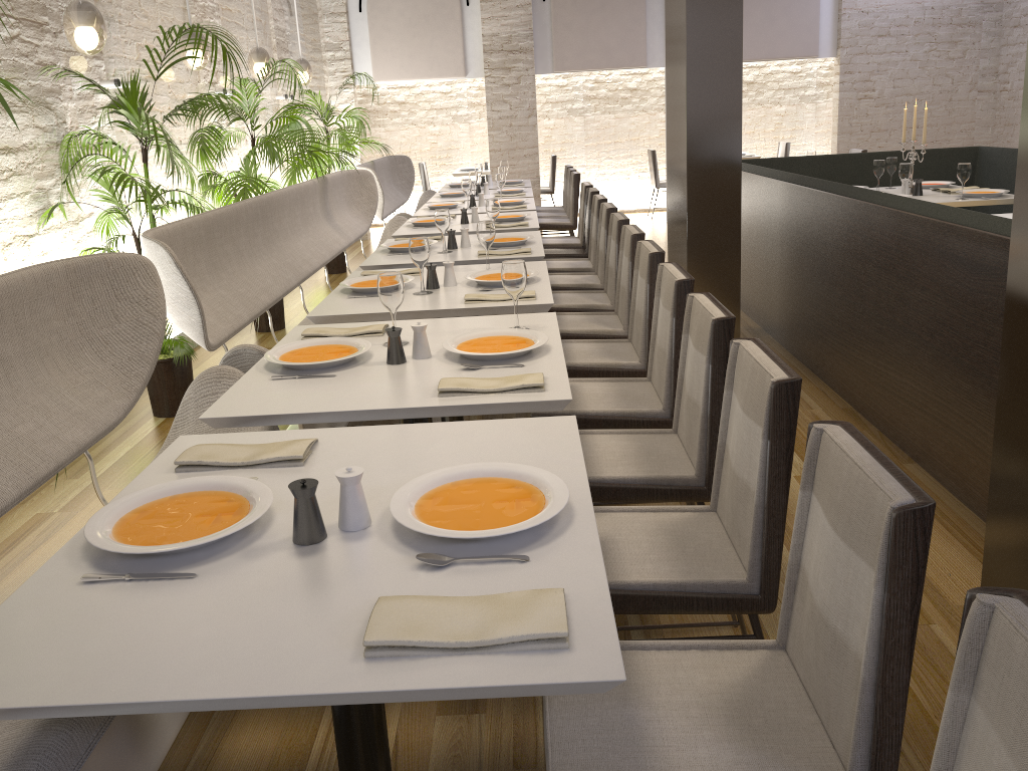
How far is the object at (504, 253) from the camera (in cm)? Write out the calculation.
Edge pixels: (477, 254), (531, 251)
Real span ≈ 28.2 cm
Apparent span = √((531 − 477)² + (254 − 251)²) = 54 px
Focal length ≈ 890 px
Depth = focal length × real span ÷ apparent span = 890 × 28.2 ÷ 54 = 464.8 cm
